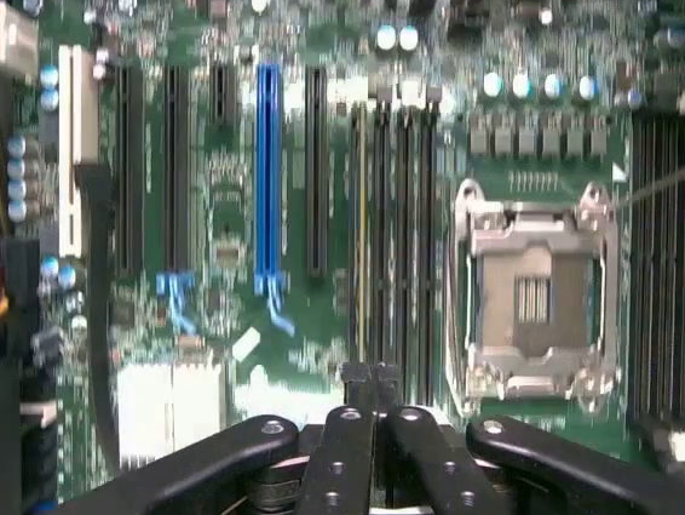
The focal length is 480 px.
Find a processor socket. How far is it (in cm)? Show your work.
Position in the image: (533, 280)
Endpoints: (534, 202), (534, 395)
Size in pixels = 395 − 202 = 193 px
Physical size ≈ 8.5 cm
Distance from the camera = focal length × physical size ÷ size in pixels = 480 × 8.5 ÷ 193 = 21.1 cm
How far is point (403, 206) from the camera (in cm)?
21.0
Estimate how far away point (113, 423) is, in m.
0.212
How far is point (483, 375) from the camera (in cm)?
20.9
